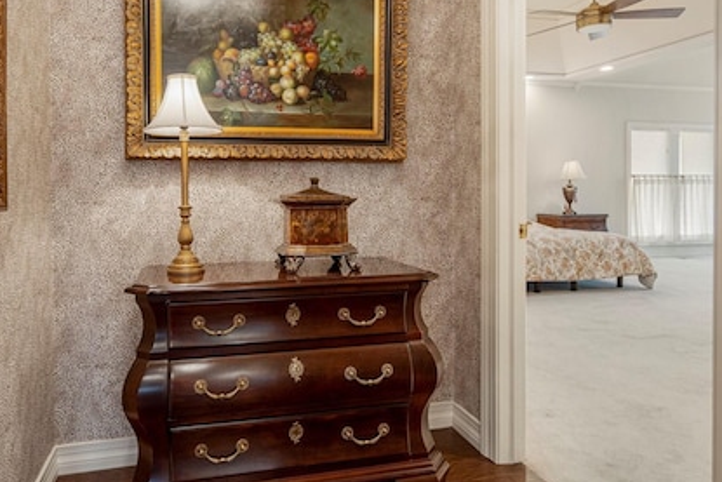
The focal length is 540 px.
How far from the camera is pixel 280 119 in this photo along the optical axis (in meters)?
2.32

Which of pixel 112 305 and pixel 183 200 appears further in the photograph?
pixel 112 305

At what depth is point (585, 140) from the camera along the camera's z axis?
8468mm

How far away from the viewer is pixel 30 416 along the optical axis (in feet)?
5.92

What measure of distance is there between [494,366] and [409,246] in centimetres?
63

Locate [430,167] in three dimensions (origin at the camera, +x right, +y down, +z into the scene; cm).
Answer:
(32, -36, 262)

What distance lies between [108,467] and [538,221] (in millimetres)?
6754

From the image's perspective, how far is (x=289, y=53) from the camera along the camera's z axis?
2.30 meters

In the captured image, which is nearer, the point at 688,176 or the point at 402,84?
the point at 402,84

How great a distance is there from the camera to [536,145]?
8141mm

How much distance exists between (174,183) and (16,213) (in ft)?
2.33

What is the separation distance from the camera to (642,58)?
6.35 meters

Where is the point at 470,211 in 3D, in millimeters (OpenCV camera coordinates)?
(489, -144, 2552)

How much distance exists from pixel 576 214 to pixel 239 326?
707 cm

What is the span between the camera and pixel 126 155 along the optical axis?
83.1 inches

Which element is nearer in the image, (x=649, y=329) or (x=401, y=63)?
(x=401, y=63)

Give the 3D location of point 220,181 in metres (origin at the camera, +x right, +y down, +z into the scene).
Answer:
(-0.62, -0.26, 2.28)

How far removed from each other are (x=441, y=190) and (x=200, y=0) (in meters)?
1.39

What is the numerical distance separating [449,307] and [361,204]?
2.21ft

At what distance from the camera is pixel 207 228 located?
2286 mm

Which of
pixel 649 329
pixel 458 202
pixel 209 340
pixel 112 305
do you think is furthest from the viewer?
pixel 649 329

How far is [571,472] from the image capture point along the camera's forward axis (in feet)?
8.09

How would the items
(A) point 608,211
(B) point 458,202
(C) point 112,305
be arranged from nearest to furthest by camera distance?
(C) point 112,305 → (B) point 458,202 → (A) point 608,211
